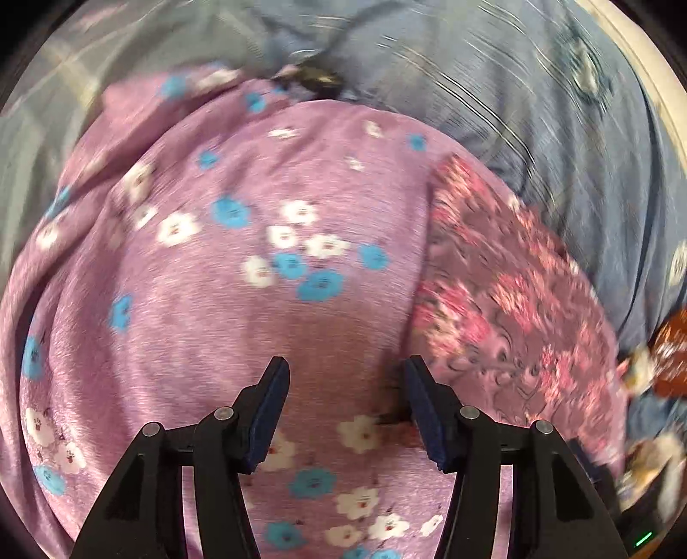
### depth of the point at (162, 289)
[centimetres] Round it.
13 centimetres

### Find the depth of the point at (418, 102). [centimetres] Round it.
26 centimetres

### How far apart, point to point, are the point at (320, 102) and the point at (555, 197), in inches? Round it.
14 inches

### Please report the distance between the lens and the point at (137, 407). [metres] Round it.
0.10 metres

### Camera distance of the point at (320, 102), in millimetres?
275 millimetres

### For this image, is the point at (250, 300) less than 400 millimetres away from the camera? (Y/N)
Y

